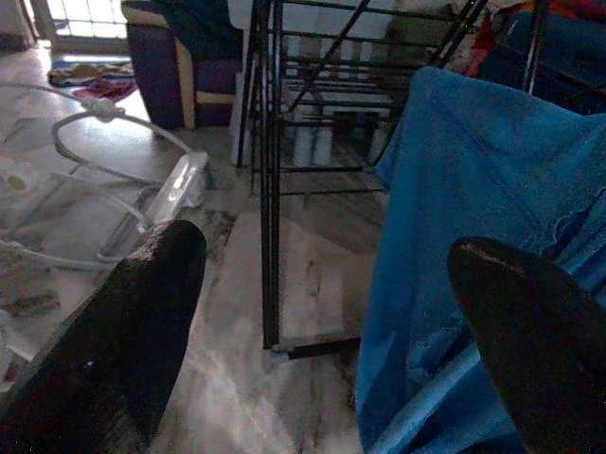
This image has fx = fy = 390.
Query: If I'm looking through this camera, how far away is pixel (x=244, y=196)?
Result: About 128.4 centimetres.
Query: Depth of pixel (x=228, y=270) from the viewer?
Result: About 103.6 centimetres.
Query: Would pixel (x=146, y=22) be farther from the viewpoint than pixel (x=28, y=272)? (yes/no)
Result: Yes.
